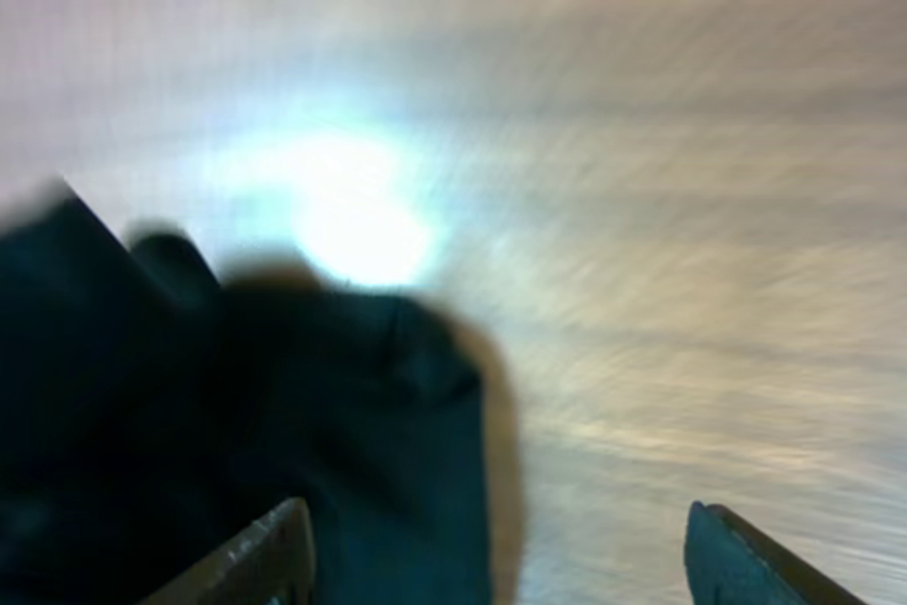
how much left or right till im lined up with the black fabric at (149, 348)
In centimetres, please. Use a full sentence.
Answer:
The TCP must translate sideways to align with the black fabric at (149, 348), by 16.7 centimetres left.
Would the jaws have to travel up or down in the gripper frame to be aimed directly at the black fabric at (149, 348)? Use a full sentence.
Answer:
In the gripper's own frame, pointing straight at the black fabric at (149, 348) requires the gripper to move down.
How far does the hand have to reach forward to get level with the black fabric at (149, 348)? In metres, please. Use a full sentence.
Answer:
In the gripper's forward direction, the gap from the tips to the black fabric at (149, 348) measures 0.159 metres.
